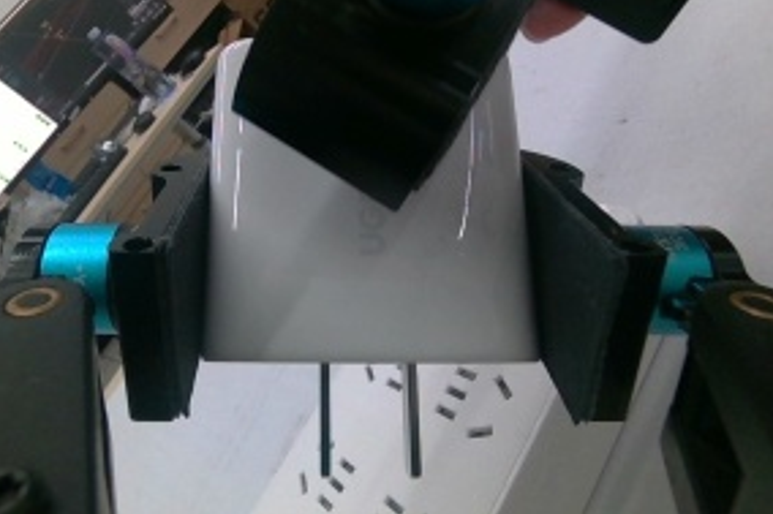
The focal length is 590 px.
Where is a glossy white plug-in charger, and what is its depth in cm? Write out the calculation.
Location: (349, 281)
Edge pixels: (213, 201), (521, 201)
Size in the image = 521 - 213 = 308 px
Real size: about 4.5 cm
Distance = focal length * real size / size in the image = 590 * 4.5 / 308 = 8.6 cm
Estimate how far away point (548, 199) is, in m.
0.08
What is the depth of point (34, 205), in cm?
167.3
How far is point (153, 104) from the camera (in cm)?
162.7
